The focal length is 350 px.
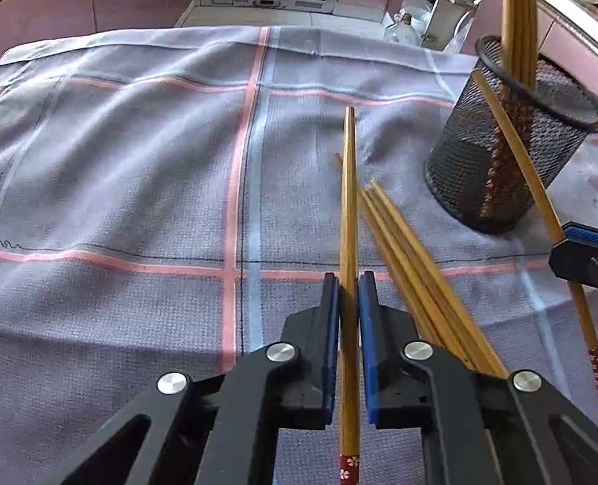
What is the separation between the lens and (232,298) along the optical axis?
163mm

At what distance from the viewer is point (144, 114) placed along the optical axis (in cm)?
21.8

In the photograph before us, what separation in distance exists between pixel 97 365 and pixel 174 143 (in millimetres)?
137

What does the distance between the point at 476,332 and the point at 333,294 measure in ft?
0.324

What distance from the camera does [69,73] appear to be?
226mm

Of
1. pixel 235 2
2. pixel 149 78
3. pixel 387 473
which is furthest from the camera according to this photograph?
pixel 235 2

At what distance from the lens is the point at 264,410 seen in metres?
0.068

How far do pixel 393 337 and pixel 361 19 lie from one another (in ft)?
8.024

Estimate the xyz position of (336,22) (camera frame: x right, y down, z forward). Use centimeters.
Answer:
(20.2, -138.9, 191.7)

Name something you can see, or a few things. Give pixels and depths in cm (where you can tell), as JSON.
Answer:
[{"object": "checked cloth", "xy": [115, 167], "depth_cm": 19.1}, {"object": "mesh cup", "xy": [506, 157]}]

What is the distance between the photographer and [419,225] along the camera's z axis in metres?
0.200

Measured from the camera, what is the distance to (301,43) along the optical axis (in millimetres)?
286

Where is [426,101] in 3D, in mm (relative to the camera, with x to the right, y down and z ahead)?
(102, -114, 257)

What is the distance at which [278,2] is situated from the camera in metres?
1.902

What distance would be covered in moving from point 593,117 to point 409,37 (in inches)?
64.76

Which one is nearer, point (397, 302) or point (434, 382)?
point (434, 382)

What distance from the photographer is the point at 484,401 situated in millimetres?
67

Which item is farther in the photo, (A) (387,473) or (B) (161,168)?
(B) (161,168)
